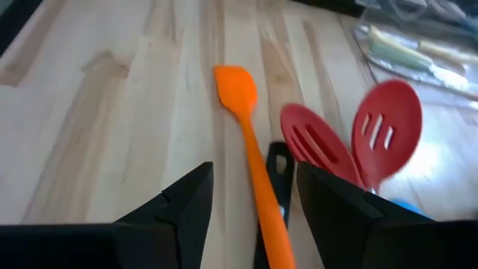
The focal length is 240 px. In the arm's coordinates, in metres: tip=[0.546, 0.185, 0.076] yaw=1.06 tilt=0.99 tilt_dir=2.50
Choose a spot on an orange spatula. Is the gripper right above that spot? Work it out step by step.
Orange spatula: at (236, 86)
Spot straight below the gripper: (229, 224)
Gap right in the picture ≈ 0.002 m
Gap up in the picture ≈ 0.129 m
Picture right, in the arm's axes = (cos(yaw), sin(yaw)) = (cos(1.06), sin(1.06)) = (0.489, 0.872)
Picture up, in the arm's axes = (-sin(yaw), cos(yaw)) = (-0.872, 0.489)
Move = gap right × picture right + gap up × picture up = 0.002 × (0.489, 0.872) + 0.129 × (-0.872, 0.489) = (-0.112, 0.065) m
New position = tip + move = (0.546, 0.185) + (-0.112, 0.065) = (0.434, 0.250) m
Distance to move = √((-0.112)² + 0.065²) = 0.129 m
Lined up (within 0.02 m)? 0.129 ≥ 0.02, so no
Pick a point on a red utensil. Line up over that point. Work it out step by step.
Red utensil: at (387, 122)
Spot straight below the gripper: (229, 224)
Gap right in the picture ≈ 0.149 m
Gap up in the picture ≈ 0.097 m
Picture right, in the arm's axes = (cos(yaw), sin(yaw)) = (cos(1.06), sin(1.06)) = (0.489, 0.872)
Picture up, in the arm's axes = (-sin(yaw), cos(yaw)) = (-0.872, 0.489)
Move = gap right × picture right + gap up × picture up = 0.149 × (0.489, 0.872) + 0.097 × (-0.872, 0.489) = (-0.012, 0.177) m
New position = tip + move = (0.546, 0.185) + (-0.012, 0.177) = (0.534, 0.362) m
Distance to move = √((-0.012)² + 0.177²) = 0.177 m
Lined up to begin with (within 0.02 m)? 0.177 ≥ 0.02, so no
